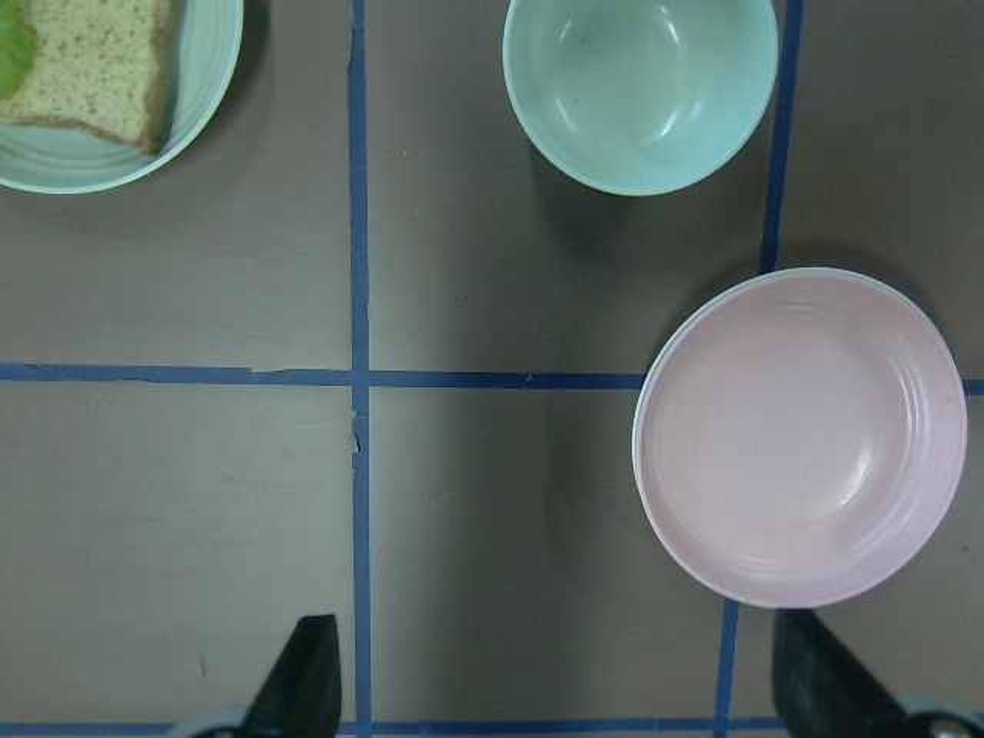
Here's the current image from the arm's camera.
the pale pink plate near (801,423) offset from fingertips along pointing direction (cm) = 28
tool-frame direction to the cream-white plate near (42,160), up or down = up
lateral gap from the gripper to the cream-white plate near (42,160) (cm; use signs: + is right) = -26
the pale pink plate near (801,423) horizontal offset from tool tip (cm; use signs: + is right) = +18
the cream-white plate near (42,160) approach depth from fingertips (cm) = 24
